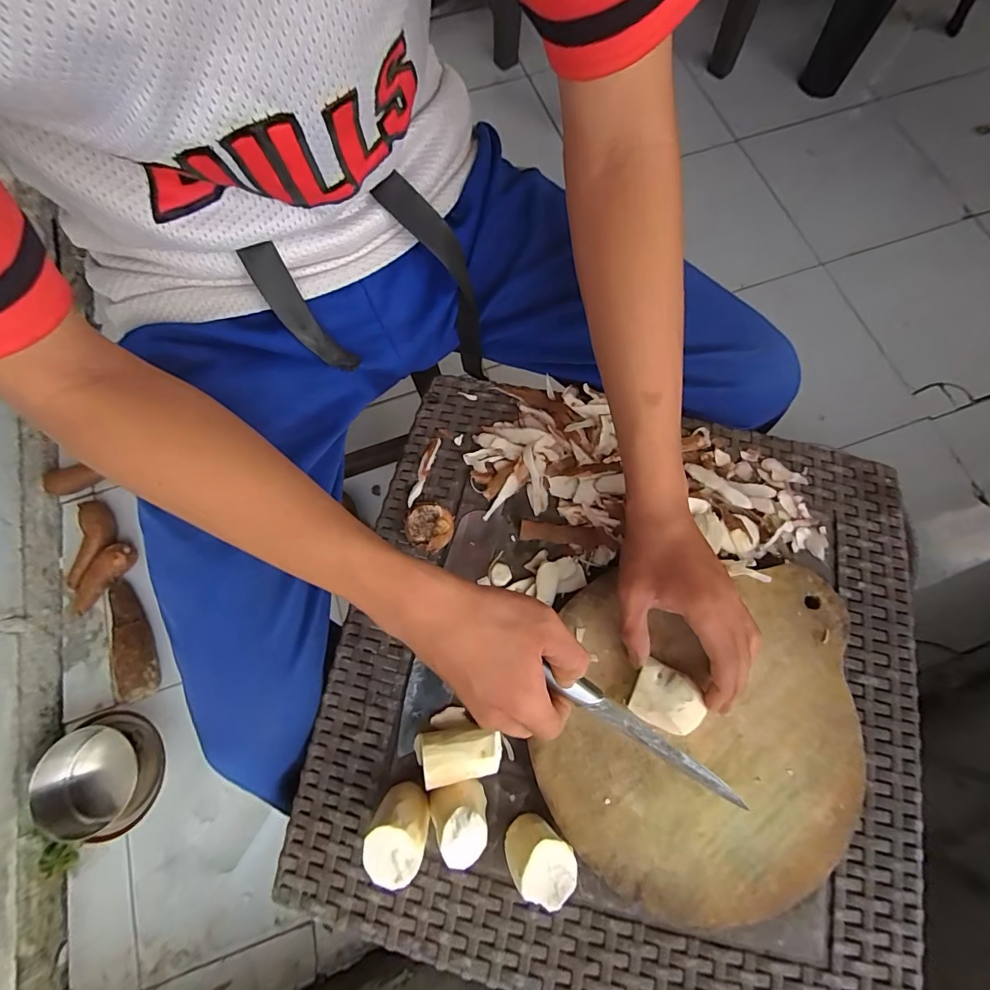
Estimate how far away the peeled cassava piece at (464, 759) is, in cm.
33.1
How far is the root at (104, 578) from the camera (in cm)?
80.2
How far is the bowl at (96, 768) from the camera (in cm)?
69.6
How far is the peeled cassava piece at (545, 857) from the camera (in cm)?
30.2
